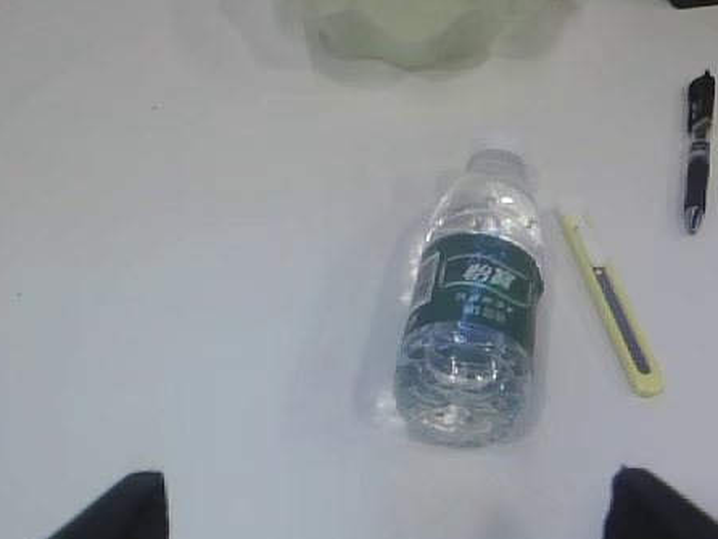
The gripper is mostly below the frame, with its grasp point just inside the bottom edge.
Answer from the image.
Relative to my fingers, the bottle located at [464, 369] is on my right.
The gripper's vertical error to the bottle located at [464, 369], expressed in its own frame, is 6.8 cm down.
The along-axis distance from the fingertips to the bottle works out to 20.4 cm.
